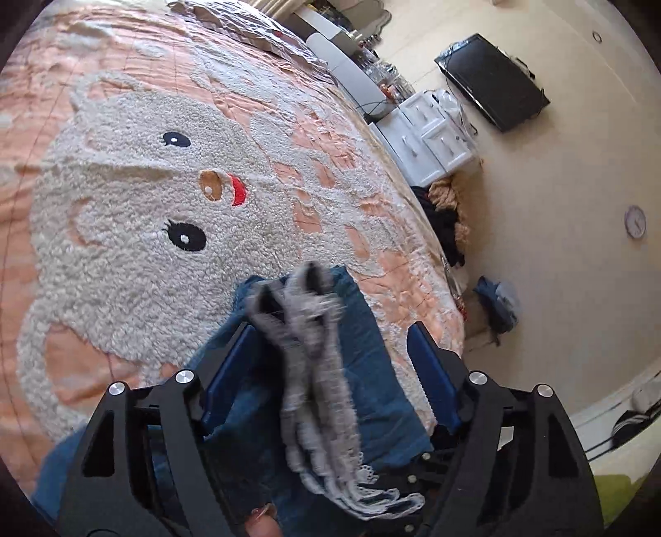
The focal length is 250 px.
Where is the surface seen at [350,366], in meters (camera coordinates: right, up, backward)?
(0.017, -0.085, -0.198)

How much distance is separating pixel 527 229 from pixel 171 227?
1797 millimetres

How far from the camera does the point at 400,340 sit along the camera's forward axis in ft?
1.027

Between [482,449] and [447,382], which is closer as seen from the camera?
[482,449]

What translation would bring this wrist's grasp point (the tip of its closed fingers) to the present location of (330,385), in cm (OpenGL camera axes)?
(0.1, -3.4, -0.2)

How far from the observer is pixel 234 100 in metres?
0.295

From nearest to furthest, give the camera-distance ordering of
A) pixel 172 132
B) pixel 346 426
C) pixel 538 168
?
pixel 346 426 → pixel 172 132 → pixel 538 168

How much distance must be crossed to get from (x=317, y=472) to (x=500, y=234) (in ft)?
5.665

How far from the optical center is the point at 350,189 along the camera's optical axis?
0.420m

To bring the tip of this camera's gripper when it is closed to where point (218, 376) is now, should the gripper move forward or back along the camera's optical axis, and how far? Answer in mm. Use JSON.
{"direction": "back", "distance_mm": 58}

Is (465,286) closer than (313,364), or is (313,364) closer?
(313,364)

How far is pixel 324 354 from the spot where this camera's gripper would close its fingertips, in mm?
18

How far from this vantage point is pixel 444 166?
1.242 m

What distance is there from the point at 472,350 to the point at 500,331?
0.935 ft

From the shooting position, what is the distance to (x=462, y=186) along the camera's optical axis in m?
1.298

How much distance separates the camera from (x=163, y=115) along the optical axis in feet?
0.632

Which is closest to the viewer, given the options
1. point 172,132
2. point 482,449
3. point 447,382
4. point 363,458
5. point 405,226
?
point 482,449

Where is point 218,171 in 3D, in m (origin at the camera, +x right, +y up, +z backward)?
(-0.106, 0.088, -0.216)

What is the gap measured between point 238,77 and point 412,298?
0.491m

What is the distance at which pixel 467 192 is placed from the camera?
148.0 cm

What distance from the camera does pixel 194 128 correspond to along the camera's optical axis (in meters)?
0.220

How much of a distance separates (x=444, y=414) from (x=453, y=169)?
4.721ft

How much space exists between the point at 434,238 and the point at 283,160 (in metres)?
0.520

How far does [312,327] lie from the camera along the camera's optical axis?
0.138m

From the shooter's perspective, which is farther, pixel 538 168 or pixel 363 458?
pixel 538 168

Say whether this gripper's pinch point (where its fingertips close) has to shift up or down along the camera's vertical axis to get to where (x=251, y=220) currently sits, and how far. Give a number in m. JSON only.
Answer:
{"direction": "up", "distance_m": 0.074}

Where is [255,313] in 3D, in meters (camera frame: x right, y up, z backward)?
(-0.043, -0.028, -0.140)
